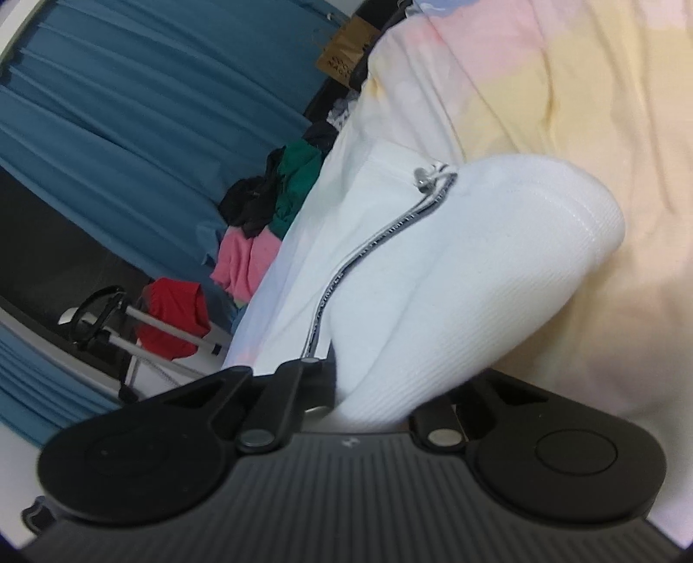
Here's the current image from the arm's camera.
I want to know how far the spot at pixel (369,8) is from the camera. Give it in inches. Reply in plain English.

The camera sees the spot at pixel (369,8) at a depth of 39.3in.

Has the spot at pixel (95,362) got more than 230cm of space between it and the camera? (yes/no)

No

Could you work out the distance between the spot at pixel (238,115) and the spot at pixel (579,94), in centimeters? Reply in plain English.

Measured in 3D, the distance from the spot at pixel (238,115) to the spot at pixel (579,94) is 143.1cm.

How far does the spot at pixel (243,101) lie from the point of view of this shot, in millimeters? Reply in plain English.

The camera sees the spot at pixel (243,101) at a depth of 1260mm.

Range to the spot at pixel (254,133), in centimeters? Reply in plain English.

Looking through the camera, the spot at pixel (254,133) is about 131.7cm away.

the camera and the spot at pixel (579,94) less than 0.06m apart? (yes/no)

No

